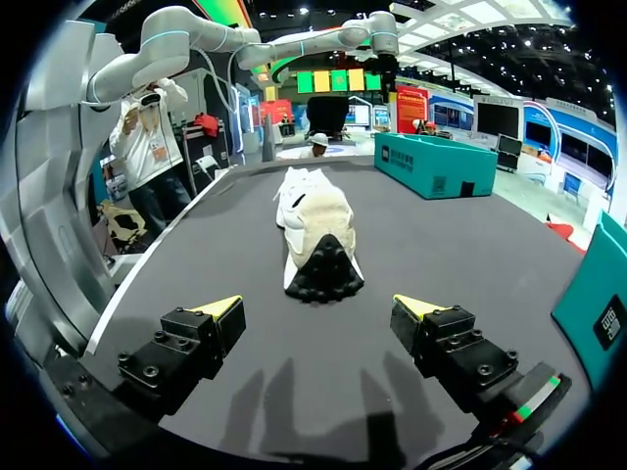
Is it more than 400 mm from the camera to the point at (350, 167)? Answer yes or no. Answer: yes
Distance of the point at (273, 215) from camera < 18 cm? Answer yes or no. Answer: no
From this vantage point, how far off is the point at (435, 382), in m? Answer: The point at (435, 382) sits about 0.119 m away.
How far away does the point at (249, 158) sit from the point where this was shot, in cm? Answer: The camera is 484.0 cm from the point at (249, 158).
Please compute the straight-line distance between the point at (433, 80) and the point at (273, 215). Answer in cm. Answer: About 850.8 cm apart.
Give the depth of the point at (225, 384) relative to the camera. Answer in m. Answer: Depth: 0.131 m.
